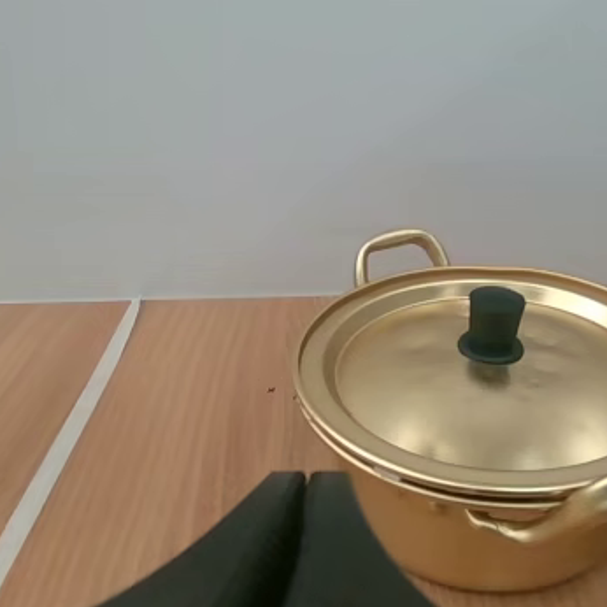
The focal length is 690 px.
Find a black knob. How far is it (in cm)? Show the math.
Pixel: (493, 325)
Endpoints: (489, 365), (494, 287)
Apparent size = √((494 - 489)² + (365 - 287)²) = 78 px
Real size ≈ 3.2 cm
Depth = focal length × real size / apparent size = 690 × 3.2 / 78 = 28.3 cm
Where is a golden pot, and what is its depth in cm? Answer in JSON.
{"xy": [504, 439], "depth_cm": 24.3}
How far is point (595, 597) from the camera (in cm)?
26.9
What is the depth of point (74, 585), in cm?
27.6
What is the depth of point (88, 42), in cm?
40.2
